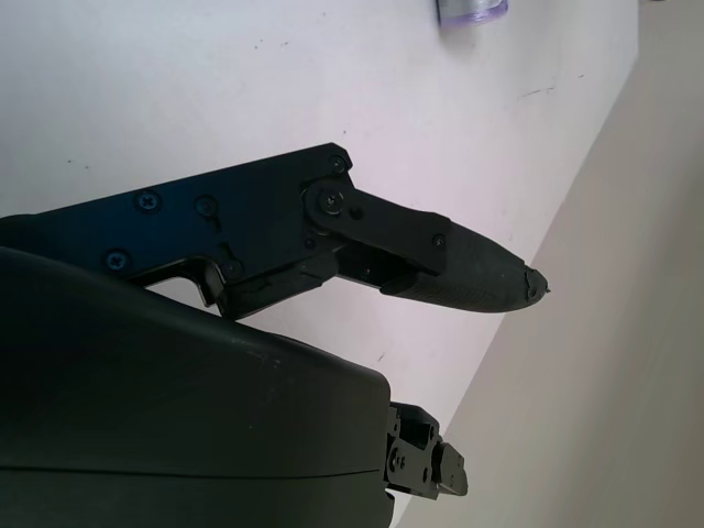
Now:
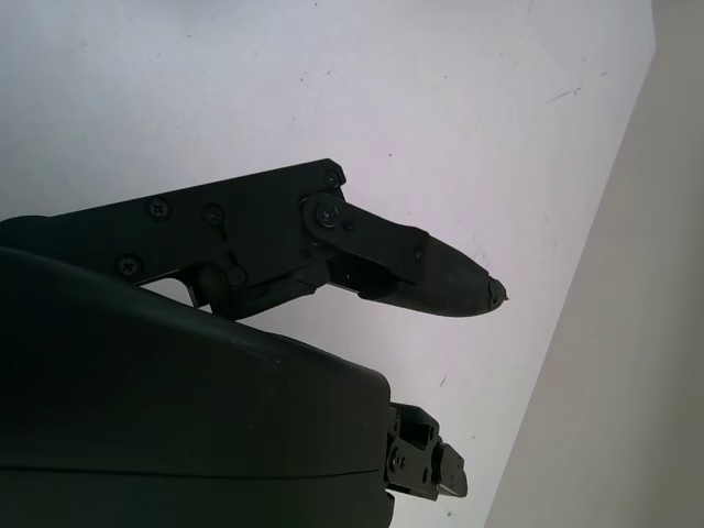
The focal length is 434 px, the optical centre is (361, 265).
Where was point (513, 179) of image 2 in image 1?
[472, 174]
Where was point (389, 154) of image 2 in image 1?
[343, 135]
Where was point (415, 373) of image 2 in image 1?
[352, 350]
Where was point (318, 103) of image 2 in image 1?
[271, 78]
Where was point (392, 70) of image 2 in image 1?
[353, 53]
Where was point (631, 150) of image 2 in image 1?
[598, 158]
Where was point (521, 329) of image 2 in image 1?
[467, 319]
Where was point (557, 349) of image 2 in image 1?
[501, 341]
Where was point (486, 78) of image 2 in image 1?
[454, 71]
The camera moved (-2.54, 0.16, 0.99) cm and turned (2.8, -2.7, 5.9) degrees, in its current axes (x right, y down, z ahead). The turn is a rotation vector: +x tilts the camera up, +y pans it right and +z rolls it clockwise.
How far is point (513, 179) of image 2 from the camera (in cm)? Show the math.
In image 1: (472, 174)
Lens distortion: small
Without the rotation = (472, 174) rotated by (-2.8, 2.7, -5.9) degrees = (484, 183)
Disparity in x = 484 - 513 = -29 px
Pixels from centre = 484 - 361 = 123 px
Depth = (focal length × move right - pixels from centre × move ahead) / disparity = (434 × (-2.54) - 123 × 0.99) / (-29) = (-1102.36 - 121.77) / (-29) = -1224.13 / (-29) = 42.2 cm
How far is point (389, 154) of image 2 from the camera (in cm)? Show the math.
In image 1: (343, 135)
Lens distortion: small
Without the rotation = (343, 135) rotated by (-2.8, 2.7, -5.9) degrees = (352, 159)
Disparity in x = 352 - 389 = -37 px
Pixels from centre = 352 - 361 = -9 px
Depth = (focal length × move right - pixels from centre × move ahead) / disparity = (434 × (-2.54) - (-9) × 0.99) / (-37) = (-1102.36 - (-8.91)) / (-37) = -1093.45 / (-37) = 29.6 cm
